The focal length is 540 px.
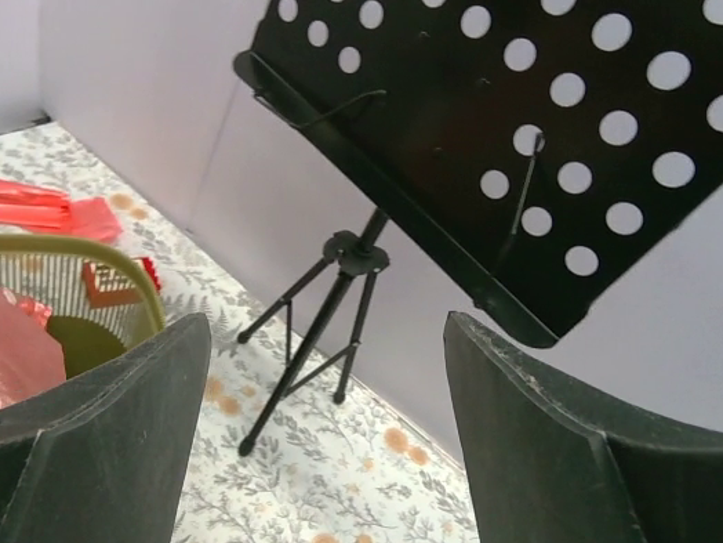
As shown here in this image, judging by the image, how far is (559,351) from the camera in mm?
697

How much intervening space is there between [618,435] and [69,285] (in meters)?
0.500

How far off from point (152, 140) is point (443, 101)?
0.628 m

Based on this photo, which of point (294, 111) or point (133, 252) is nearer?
point (294, 111)

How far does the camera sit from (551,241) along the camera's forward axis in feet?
1.348

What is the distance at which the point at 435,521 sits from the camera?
768mm

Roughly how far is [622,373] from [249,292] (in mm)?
566

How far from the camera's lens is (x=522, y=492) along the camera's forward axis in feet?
0.308

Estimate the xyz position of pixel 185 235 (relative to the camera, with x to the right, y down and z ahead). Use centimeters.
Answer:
(-31.1, -6.3, 93.9)

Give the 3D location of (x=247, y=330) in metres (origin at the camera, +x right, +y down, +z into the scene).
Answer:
(-0.170, 0.088, 0.803)

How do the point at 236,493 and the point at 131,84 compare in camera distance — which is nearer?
the point at 236,493

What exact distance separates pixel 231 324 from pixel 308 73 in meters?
0.466

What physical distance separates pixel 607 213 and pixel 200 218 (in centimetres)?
69.3

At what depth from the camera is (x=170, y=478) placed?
113 millimetres

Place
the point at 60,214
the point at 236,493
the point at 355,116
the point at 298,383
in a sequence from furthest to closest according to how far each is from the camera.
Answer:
the point at 60,214
the point at 298,383
the point at 236,493
the point at 355,116

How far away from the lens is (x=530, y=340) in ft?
1.414

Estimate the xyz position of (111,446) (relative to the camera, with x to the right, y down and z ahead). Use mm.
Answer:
(-39, 27, 83)

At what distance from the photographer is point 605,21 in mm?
350

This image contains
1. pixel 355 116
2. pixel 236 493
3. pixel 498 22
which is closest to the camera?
pixel 498 22

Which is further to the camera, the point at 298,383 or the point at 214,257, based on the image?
the point at 214,257

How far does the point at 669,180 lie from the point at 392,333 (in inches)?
20.03

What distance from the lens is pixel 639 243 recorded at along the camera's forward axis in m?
0.378

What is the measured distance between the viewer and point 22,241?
43.6cm
